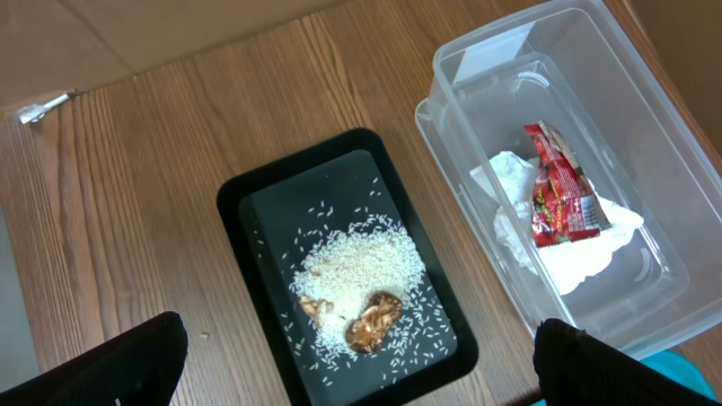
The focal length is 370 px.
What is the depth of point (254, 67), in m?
0.45
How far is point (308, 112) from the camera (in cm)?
44.0
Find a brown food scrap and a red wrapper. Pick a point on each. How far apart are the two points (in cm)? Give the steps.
Brown food scrap: pixel (375, 319), depth ≈ 38.2 cm
Red wrapper: pixel (560, 193), depth ≈ 36.3 cm
Gap in the image plane ≈ 22.6 cm
Depth gap = 38.2 - 36.3 = 1.9 cm
Total distance = √(gap in the image plane² + depth gap²) = √(22.6² + 1.9²) = 22.7 cm
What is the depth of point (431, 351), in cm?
38.7
